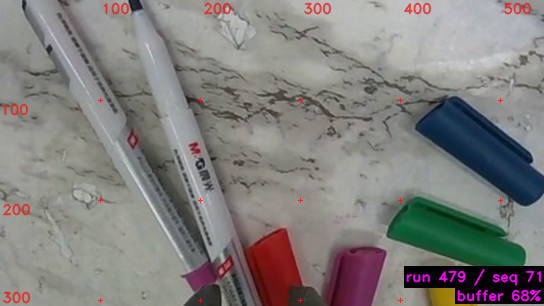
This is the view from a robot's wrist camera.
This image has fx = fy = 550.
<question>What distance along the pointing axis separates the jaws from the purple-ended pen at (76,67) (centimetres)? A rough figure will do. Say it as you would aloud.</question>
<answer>five centimetres</answer>
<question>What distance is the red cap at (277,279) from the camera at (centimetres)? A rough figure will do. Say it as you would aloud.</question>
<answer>seventeen centimetres</answer>
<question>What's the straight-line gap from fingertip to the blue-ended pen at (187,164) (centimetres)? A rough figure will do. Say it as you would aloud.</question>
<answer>four centimetres</answer>
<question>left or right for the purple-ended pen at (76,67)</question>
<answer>left</answer>
